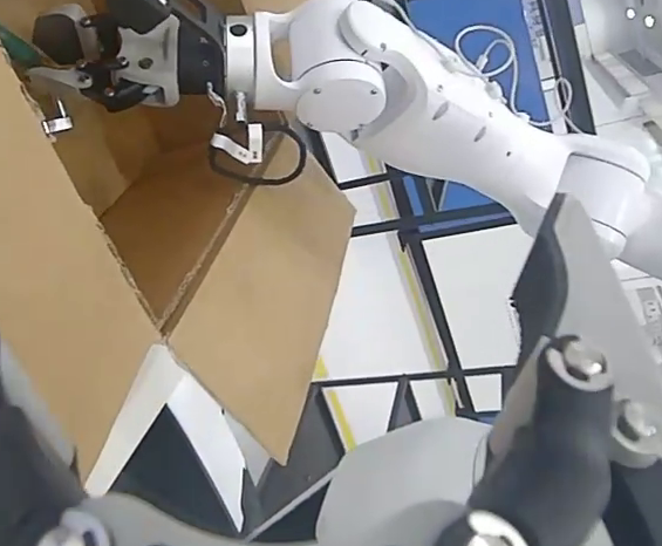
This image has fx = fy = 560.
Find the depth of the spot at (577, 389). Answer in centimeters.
8.3

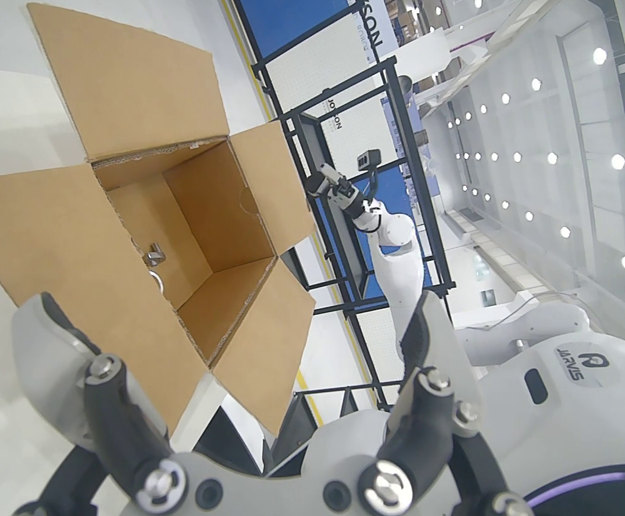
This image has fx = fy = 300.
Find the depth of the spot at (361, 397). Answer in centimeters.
313.9

